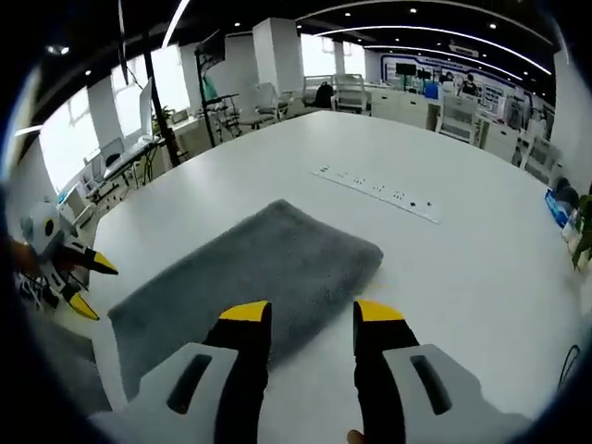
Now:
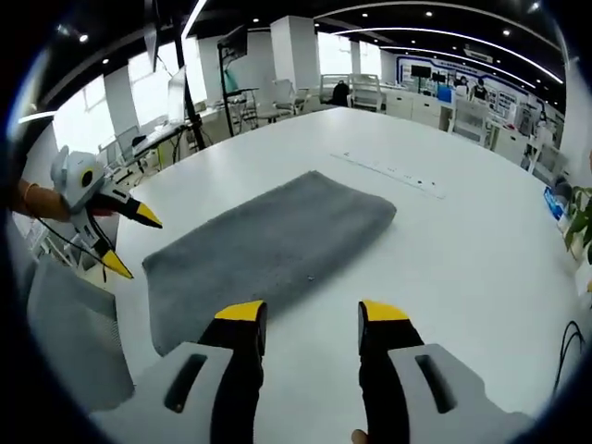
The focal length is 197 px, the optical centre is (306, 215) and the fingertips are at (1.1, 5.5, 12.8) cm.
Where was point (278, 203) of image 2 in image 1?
[240, 248]
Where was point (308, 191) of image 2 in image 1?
[274, 230]
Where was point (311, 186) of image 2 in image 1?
[277, 223]
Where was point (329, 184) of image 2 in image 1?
[300, 219]
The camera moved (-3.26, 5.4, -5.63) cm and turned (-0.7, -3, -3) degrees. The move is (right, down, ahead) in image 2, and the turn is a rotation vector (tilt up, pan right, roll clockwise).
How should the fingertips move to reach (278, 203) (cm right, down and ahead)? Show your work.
Same point in image 1: (240, 248)
Lens distortion: small
Without the rotation = (240, 248) rotated by (0.7, 3, 3) degrees = (250, 242)
Disparity in y = 242 - 203 = 39 px
Pixels from centre = 242 - 215 = 27 px
Depth = (focal length * move down - pixels from centre * move ahead) / disparity = (197 * 5.4 - 27 * (-5.63)) / 39 = (1063.8 - (-152.01)) / 39 = 1215.81 / 39 = 31.2 cm
Right of the camera = (x - centre x) * depth / focal length = (278 - 306) * 31.2 / 197 = -4.4 cm
Down from the camera = (y - centre y) * depth / focal length = (203 - 215) * 31.2 / 197 = -1.9 cm
From the fingertips = (right, down, depth) - fingertips = (-4.4, -1.9, 31.2) - (1.1, 5.5, 12.8) = (-5.5, -7.4, 18.4) cm
Between the fingers? no
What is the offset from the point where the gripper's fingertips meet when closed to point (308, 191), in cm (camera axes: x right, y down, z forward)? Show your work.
Same point in image 1: (274, 230)
Lens distortion: small
Without the rotation = (274, 230) rotated by (0.7, 3, 3) degrees = (284, 226)
Disparity in y = 226 - 191 = 35 px
Pixels from centre = 226 - 215 = 11 px
Depth = (focal length * move down - pixels from centre * move ahead) / disparity = (197 * 5.4 - 11 * (-5.63)) / 35 = (1063.8 - (-61.93)) / 35 = 1125.73 / 35 = 32.2 cm
Right of the camera = (x - centre x) * depth / focal length = (308 - 306) * 32.2 / 197 = 0.3 cm
Down from the camera = (y - centre y) * depth / focal length = (191 - 215) * 32.2 / 197 = -3.9 cm
From the fingertips = (right, down, depth) - fingertips = (0.3, -3.9, 32.2) - (1.1, 5.5, 12.8) = (-0.8, -9.4, 19.4) cm
Between the fingers? no
